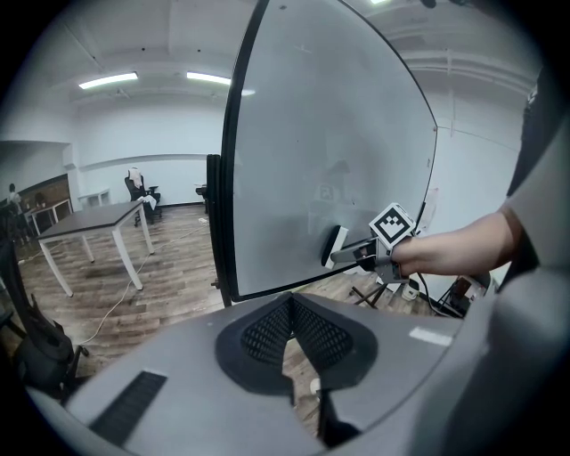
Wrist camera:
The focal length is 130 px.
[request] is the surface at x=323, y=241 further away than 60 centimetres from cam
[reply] No
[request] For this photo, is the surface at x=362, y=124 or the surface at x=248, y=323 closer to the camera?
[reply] The surface at x=248, y=323
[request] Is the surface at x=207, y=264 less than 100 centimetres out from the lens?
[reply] No
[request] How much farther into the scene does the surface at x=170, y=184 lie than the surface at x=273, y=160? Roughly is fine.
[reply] 271 centimetres
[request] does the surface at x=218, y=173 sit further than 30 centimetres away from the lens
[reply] No
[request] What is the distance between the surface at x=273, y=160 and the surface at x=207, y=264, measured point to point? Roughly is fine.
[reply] 172 centimetres
